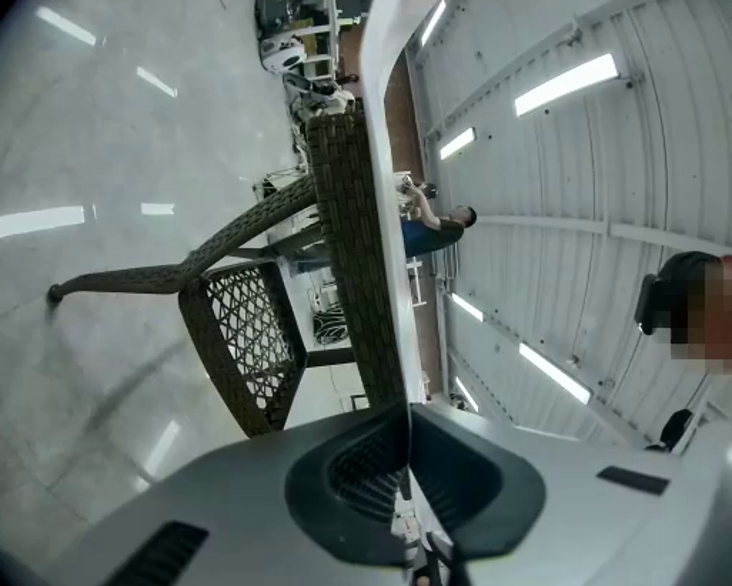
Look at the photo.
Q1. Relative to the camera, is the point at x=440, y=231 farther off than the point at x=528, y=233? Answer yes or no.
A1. no

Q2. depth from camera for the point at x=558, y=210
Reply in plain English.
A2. Depth: 179 centimetres.

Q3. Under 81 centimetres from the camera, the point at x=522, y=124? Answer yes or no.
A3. no

